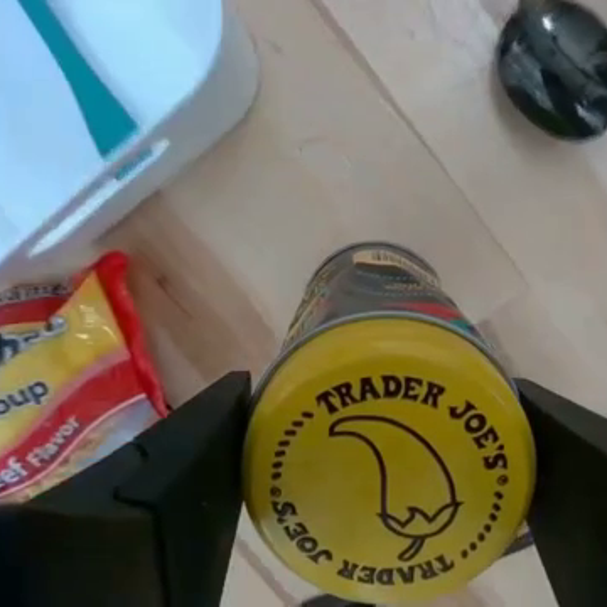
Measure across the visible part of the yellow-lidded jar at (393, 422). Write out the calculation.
Real size ≈ 4.6 cm
Edges: (251, 519), (492, 356)
Size in pixels = √((492 − 251)² + (519 − 356)²) = 291 px
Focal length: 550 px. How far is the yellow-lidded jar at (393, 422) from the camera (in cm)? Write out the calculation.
Distance from the camera = focal length × real size ÷ size in pixels = 550 × 4.6 ÷ 291 = 8.7 cm
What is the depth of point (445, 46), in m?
0.200
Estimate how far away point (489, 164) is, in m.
0.207
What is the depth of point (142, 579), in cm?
5.6
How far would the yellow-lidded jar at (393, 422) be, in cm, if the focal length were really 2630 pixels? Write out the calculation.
Distance from the camera = focal length × real size ÷ size in pixels = 2630 × 4.6 ÷ 291 = 41.6 cm
